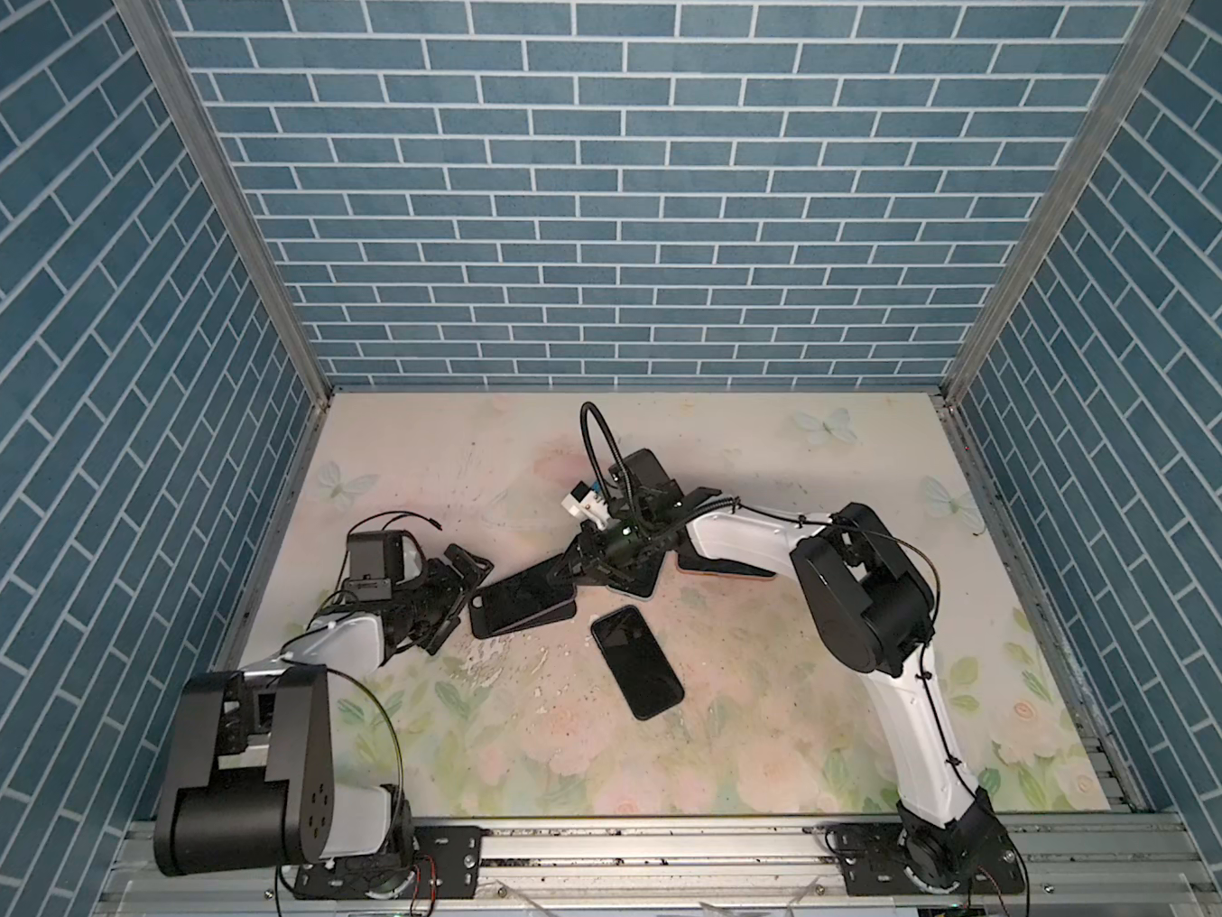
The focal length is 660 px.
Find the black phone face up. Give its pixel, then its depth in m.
(641, 671), 0.892 m
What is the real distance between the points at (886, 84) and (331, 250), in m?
0.833
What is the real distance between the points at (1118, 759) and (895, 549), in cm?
58.8
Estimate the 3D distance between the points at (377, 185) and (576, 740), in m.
0.814
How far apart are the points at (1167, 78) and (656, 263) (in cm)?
67.2
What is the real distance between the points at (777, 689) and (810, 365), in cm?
61.0
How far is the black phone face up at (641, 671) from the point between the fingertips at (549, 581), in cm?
17.4
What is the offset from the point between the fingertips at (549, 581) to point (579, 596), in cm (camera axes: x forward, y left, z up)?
5.1, -4.0, -3.1
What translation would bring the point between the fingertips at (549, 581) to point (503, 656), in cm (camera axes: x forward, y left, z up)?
-0.7, 6.3, -10.2
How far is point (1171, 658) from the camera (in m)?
0.788
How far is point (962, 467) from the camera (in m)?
1.145
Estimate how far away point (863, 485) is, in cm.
110.7
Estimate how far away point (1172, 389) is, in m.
0.790
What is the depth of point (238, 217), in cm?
97.0
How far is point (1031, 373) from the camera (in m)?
1.059
